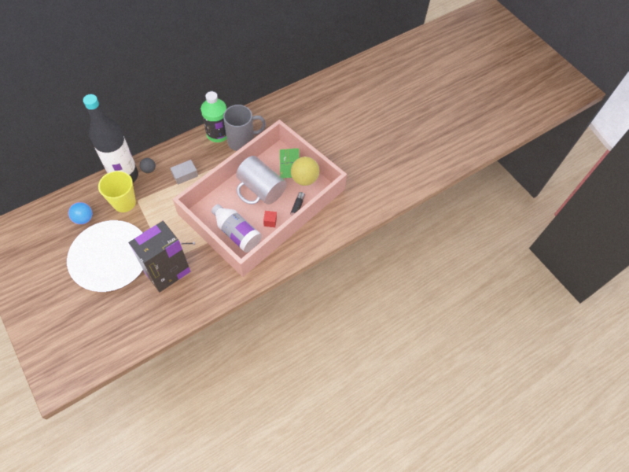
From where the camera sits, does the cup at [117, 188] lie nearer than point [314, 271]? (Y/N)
Y
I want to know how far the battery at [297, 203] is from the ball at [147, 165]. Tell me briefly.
roughly 0.42 meters
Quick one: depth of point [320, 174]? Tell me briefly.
Depth: 1.54 meters.
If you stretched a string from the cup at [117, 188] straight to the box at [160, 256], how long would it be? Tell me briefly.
Around 0.34 meters.
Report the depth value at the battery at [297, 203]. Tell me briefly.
About 1.47 meters from the camera.
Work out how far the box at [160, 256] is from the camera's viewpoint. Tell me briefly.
1.23 meters or so.
